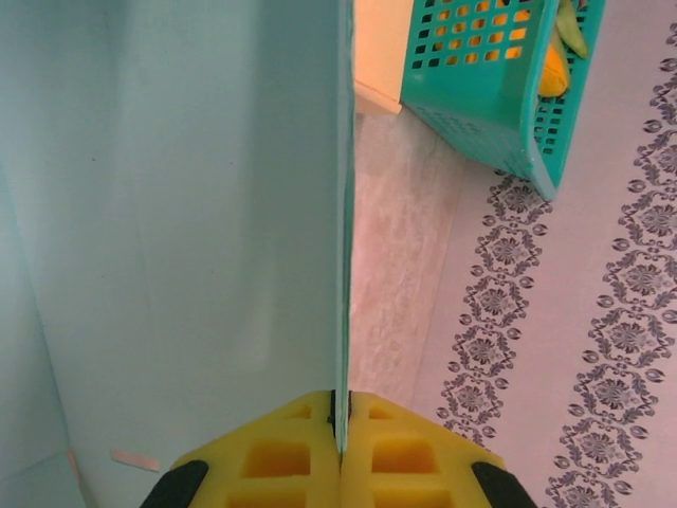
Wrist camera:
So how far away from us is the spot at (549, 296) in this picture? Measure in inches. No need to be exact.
18 in
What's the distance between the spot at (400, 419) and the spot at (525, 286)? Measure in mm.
432 mm
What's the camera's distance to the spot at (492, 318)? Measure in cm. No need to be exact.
48 cm
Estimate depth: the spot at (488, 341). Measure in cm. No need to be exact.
48 cm
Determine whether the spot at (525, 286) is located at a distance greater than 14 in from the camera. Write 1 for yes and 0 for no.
1
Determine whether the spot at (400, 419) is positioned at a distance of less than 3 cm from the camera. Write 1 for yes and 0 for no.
0
